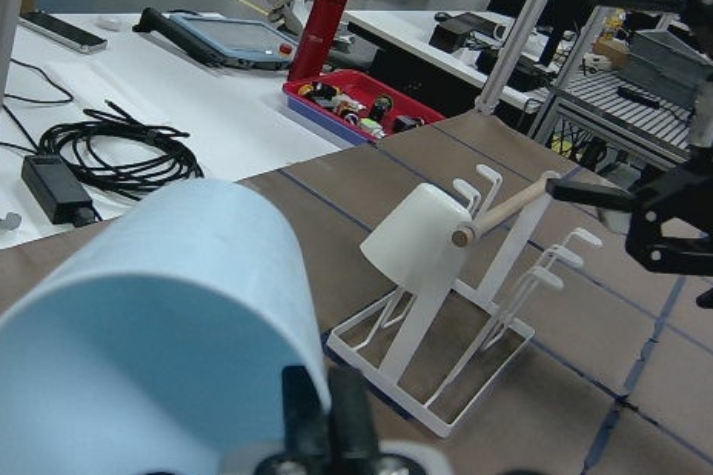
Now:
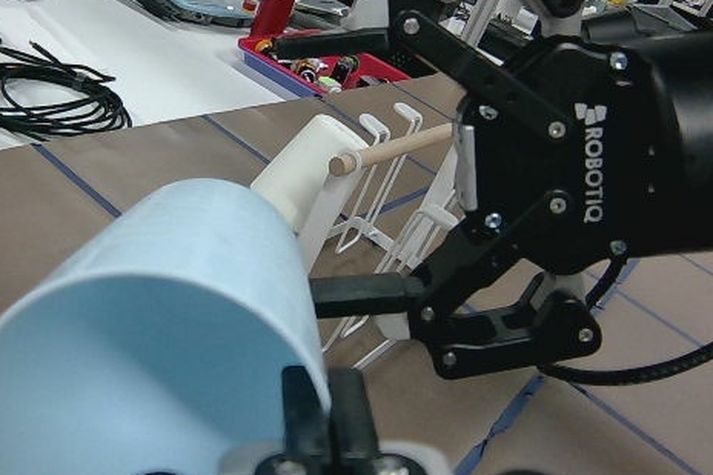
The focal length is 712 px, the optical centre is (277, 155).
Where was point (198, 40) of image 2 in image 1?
[243, 86]
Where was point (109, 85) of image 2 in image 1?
[182, 140]
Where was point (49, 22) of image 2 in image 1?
[110, 75]
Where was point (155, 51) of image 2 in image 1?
[208, 99]
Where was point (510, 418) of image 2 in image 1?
[599, 451]
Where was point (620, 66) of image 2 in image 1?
out of view
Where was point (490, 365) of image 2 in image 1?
moved
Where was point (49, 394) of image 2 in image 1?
out of view
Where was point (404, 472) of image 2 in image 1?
on the gripper
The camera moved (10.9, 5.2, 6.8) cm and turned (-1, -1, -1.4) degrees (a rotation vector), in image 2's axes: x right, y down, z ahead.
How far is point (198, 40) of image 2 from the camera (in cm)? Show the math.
Same point in image 1: (243, 86)
Lens distortion: small
Corrected for the turn = (243, 86) rotated by (1, 1, 1.4) degrees = (257, 73)
Disparity in x = 257 − 198 = 59 px
Pixels from centre = 257 − 277 = -20 px
Depth = (focal length × move right − pixels from centre × move ahead) / disparity = (712 × 10.9 − (-20) × 6.8) / 59 = (7760.8 − (-136)) / 59 = 7896.8 / 59 = 133.8 cm
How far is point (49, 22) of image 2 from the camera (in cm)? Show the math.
Same point in image 1: (110, 75)
Lens distortion: small
Corrected for the turn = (110, 75) rotated by (1, 1, 1.4) degrees = (125, 59)
Disparity in x = 125 − 49 = 76 px
Pixels from centre = 125 − 277 = -152 px
Depth = (focal length × move right − pixels from centre × move ahead) / disparity = (712 × 10.9 − (-152) × 6.8) / 76 = (7760.8 − (-1033.6)) / 76 = 8794.4 / 76 = 115.7 cm
